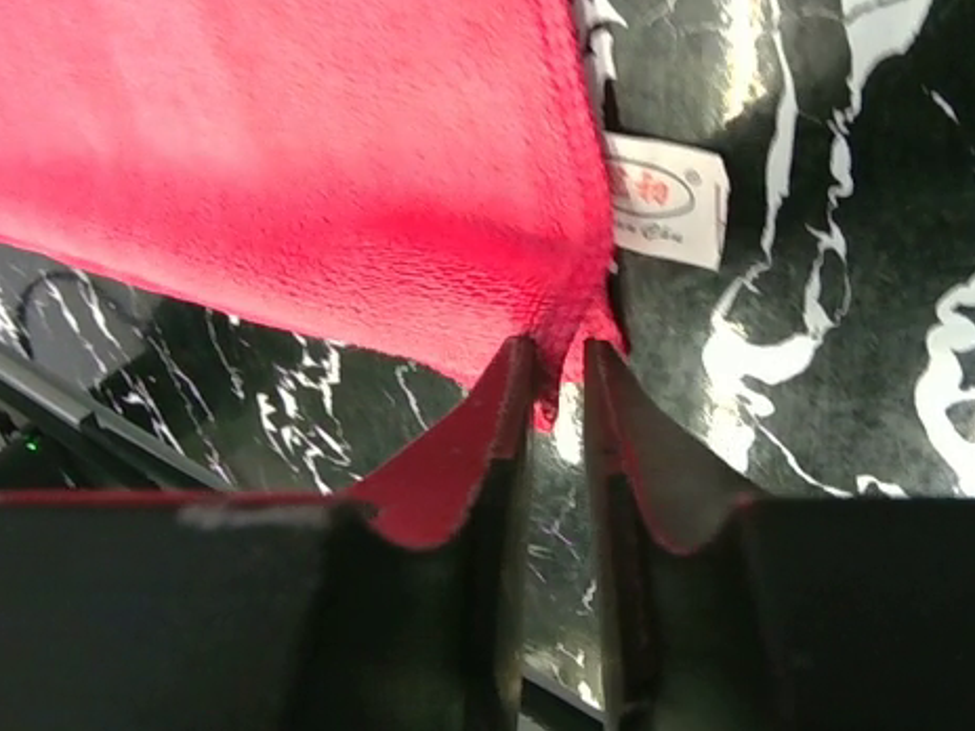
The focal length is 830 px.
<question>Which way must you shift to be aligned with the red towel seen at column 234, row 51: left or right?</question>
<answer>Left</answer>
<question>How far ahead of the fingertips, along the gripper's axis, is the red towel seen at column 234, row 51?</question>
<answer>Around 2.7 in</answer>
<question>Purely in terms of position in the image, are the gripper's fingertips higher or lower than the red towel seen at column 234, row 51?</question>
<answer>Lower</answer>
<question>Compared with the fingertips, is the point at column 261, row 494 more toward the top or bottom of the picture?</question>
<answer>Bottom</answer>
